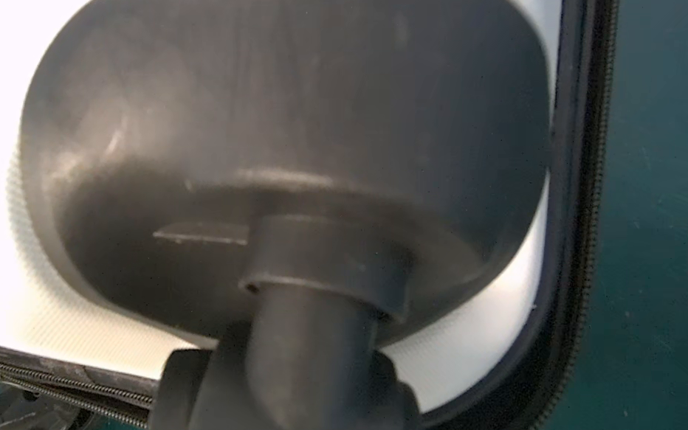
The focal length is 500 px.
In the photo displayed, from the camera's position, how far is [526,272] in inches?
3.70

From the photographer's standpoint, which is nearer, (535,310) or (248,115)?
(248,115)

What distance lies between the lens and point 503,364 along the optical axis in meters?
0.098

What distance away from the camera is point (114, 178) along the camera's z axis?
63 mm

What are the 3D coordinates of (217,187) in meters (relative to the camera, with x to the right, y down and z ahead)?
(-0.016, -0.003, 0.060)

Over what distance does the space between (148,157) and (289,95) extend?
1.9 cm

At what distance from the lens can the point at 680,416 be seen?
22.2cm

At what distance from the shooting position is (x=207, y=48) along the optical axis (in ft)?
0.212

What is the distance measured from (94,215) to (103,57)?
21mm

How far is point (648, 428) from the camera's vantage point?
0.223 metres

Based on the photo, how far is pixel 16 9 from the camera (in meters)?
0.108

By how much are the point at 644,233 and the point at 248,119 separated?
0.789 ft

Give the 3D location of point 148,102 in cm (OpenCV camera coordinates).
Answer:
(-2.6, -1.4, 6.4)

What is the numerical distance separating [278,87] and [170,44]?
0.017m

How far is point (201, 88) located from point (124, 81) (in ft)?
0.039

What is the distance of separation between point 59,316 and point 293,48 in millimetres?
71

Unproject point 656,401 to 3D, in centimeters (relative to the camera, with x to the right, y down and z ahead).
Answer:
(12.6, 7.4, 22.6)

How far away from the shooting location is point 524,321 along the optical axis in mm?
98

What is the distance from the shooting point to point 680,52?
28.2 cm

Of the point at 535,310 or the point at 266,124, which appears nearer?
the point at 266,124
